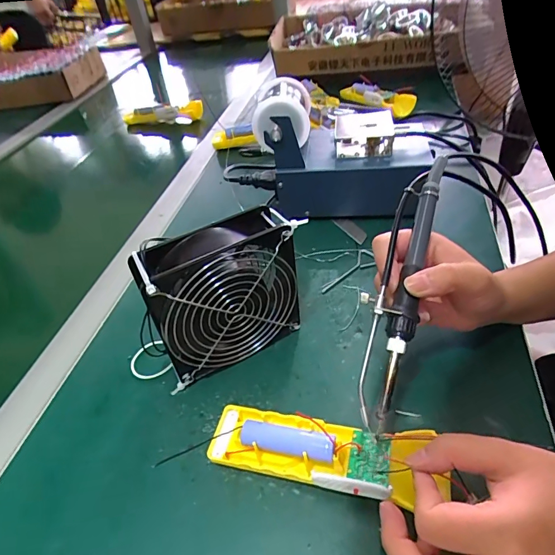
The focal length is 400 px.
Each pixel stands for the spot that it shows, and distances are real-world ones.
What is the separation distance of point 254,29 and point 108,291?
107.2cm

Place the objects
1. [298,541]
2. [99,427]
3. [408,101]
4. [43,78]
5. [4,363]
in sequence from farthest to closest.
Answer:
[4,363] > [43,78] > [408,101] > [99,427] > [298,541]

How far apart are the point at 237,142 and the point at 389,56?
0.333 m

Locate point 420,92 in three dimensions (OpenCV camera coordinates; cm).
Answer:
(23.3, -30.2, 65.9)

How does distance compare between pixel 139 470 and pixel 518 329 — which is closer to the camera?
pixel 139 470

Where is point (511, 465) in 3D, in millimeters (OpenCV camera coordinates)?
(130, 105, 224)

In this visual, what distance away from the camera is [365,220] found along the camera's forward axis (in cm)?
48.7

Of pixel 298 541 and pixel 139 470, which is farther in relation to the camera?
pixel 139 470

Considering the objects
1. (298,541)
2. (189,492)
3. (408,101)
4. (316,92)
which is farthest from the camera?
(316,92)

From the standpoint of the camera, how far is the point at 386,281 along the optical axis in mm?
285

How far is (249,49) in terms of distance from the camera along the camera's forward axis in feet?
4.110

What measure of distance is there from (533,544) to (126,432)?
0.278 m

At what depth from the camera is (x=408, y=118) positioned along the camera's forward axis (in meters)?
0.643

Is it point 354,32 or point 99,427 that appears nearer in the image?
point 99,427

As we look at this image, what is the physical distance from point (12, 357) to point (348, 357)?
42.14 inches

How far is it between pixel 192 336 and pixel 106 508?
13.2 centimetres

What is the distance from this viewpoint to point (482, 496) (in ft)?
0.817

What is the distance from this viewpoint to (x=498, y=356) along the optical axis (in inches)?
13.30

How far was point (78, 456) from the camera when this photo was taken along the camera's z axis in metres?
0.310

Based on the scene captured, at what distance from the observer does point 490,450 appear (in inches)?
9.20

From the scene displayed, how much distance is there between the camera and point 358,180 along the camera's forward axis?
46.6 centimetres

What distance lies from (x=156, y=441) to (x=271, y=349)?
12.3 cm

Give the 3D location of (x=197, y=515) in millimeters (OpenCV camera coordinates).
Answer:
(-55, 164, 278)
